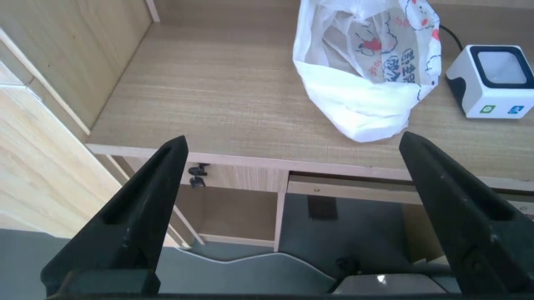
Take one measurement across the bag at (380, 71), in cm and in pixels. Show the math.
Real span ~ 21.7 cm
Edges: (298, 71), (440, 71)
Span in pixels = 440 - 298 = 142 px
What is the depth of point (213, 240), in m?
1.017
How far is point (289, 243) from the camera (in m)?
1.034
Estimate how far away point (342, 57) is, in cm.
52.3
